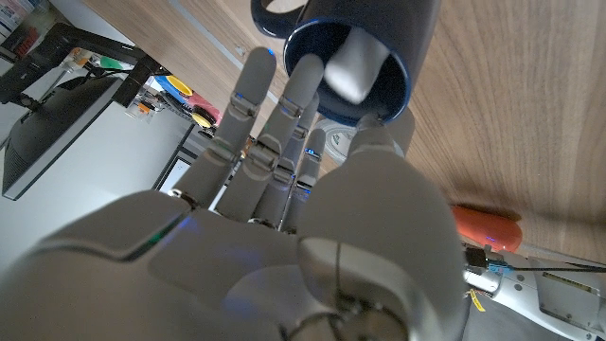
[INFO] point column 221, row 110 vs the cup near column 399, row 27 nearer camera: The cup near column 399, row 27.
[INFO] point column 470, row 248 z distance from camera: 315 mm.
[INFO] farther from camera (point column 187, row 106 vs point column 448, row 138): Point column 187, row 106.
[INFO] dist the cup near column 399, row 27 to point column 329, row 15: 34 mm.
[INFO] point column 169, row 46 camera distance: 403 mm.
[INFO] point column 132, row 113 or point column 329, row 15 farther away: Point column 132, row 113.
